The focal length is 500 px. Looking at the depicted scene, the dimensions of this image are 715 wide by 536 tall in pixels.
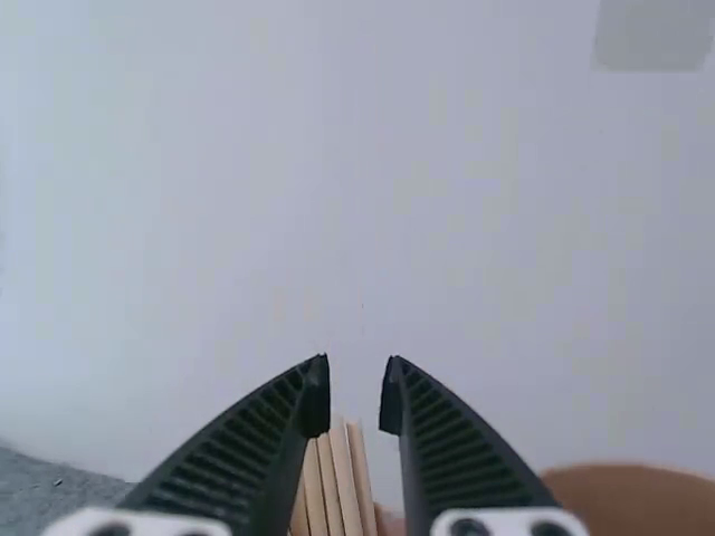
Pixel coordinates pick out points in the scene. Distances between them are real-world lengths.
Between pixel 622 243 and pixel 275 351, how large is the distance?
256mm

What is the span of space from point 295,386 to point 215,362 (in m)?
0.324

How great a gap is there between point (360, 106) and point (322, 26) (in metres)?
0.062

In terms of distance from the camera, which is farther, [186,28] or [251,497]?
[186,28]

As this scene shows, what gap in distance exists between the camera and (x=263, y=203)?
1.256 ft

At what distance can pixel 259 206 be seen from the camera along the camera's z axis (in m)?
0.384

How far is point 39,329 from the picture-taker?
0.480 m

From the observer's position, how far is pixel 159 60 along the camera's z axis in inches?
15.68

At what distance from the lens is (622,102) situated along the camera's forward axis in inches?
11.68

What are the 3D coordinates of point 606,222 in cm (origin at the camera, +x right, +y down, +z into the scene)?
(14.4, -2.8, 30.6)

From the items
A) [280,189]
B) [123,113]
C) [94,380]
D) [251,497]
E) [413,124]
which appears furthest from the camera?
[94,380]

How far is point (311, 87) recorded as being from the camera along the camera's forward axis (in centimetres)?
36.0

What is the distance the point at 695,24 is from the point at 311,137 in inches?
9.58

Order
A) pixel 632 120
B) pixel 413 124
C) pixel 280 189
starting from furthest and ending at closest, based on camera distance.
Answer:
1. pixel 280 189
2. pixel 413 124
3. pixel 632 120

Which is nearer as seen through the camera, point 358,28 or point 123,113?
point 358,28

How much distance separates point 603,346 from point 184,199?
325mm

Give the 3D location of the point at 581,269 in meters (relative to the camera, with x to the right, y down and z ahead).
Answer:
(0.132, 0.001, 0.313)

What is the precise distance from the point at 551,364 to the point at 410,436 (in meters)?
0.255

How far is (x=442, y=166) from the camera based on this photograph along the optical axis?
13.20 inches

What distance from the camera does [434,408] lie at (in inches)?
4.09

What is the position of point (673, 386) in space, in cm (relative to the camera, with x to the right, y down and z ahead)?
(18.3, 7.1, 30.3)

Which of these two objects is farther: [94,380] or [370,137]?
[94,380]

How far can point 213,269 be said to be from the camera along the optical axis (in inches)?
15.95
